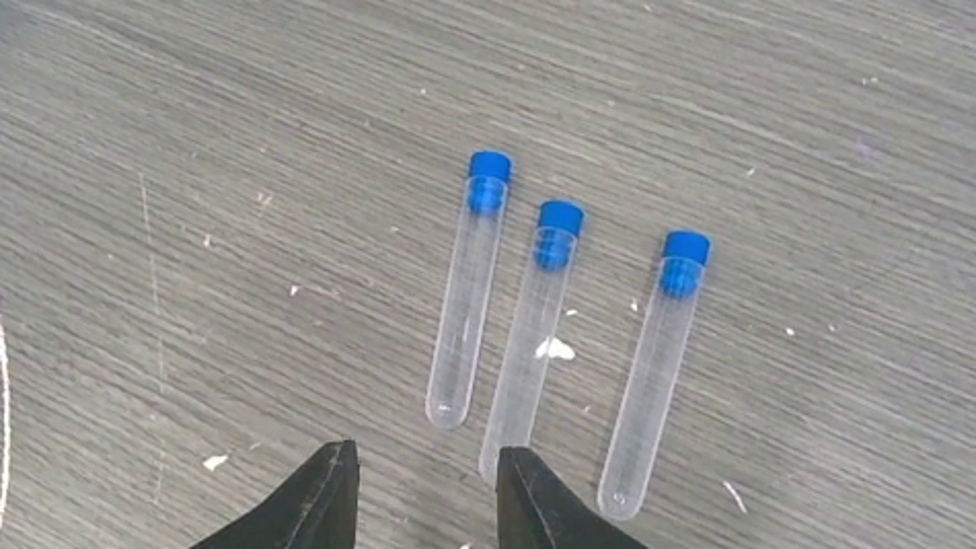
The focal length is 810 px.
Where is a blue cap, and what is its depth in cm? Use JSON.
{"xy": [687, 245], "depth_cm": 23.1}
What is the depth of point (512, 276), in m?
0.246
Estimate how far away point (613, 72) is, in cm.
25.8
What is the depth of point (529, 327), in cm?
23.6
